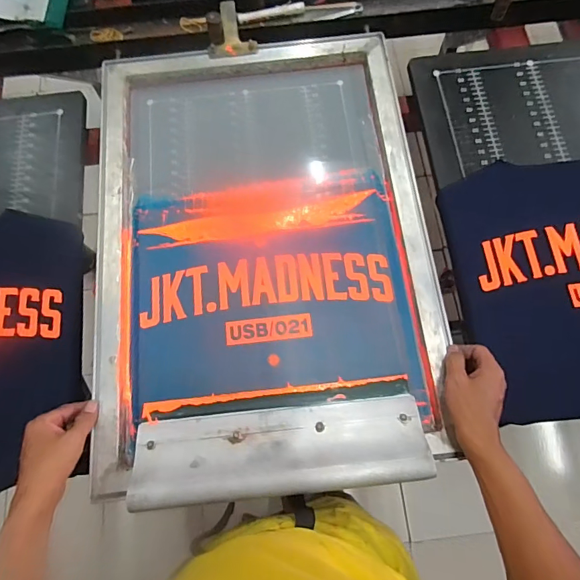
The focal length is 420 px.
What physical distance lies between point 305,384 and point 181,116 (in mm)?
471

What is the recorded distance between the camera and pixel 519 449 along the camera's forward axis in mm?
1250

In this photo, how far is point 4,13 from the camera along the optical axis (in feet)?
2.182

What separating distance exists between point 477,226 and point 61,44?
748mm

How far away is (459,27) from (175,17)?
19.48 inches

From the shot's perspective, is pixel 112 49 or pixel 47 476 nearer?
pixel 47 476

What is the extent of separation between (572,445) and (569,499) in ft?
0.492

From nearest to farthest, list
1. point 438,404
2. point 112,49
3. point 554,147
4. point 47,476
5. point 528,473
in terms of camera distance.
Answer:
point 47,476 → point 438,404 → point 554,147 → point 112,49 → point 528,473

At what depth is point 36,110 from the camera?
0.688 meters

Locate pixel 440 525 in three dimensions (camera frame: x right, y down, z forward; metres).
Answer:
(0.413, 0.646, 1.147)

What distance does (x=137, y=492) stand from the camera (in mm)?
469

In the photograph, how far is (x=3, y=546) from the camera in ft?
1.318

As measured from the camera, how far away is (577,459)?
1.222 m

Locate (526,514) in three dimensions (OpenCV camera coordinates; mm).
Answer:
(234, 222, 413)

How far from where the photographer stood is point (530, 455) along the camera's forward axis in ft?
4.090

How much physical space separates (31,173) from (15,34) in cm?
25.7

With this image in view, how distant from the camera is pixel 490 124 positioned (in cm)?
66.2

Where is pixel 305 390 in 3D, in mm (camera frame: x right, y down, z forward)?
(20, 133, 550)

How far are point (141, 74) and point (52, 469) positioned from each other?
23.17 inches

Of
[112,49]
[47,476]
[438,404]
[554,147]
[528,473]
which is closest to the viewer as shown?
[47,476]

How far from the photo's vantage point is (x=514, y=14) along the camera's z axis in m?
0.710

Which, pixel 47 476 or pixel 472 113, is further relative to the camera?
pixel 472 113

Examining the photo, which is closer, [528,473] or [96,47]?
[96,47]
